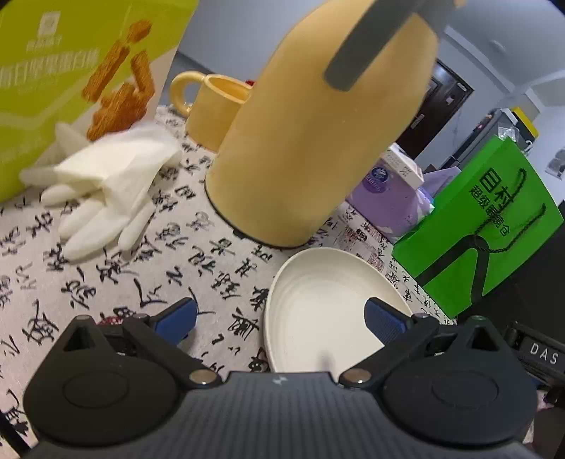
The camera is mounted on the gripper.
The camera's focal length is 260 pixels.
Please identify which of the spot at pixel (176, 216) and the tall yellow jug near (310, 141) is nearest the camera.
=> the tall yellow jug near (310, 141)
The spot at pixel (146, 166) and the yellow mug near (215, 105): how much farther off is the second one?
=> ~3.6 in
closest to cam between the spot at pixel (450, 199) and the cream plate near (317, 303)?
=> the cream plate near (317, 303)
